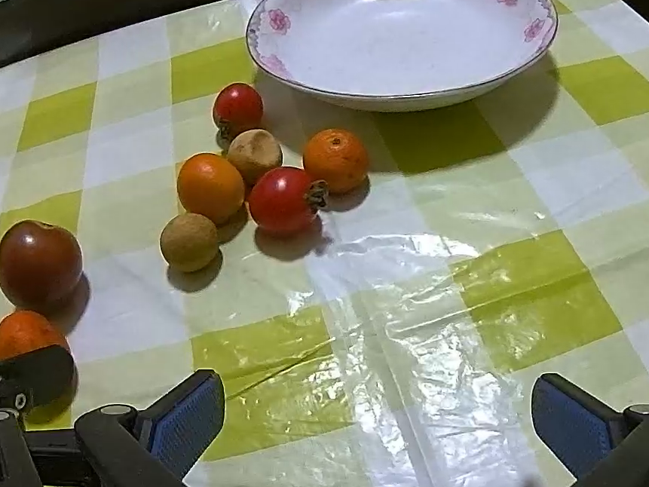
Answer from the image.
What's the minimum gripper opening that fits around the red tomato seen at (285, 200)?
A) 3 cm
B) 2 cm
A)
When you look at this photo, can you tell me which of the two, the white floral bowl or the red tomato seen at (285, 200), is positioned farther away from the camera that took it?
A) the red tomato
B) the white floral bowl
B)
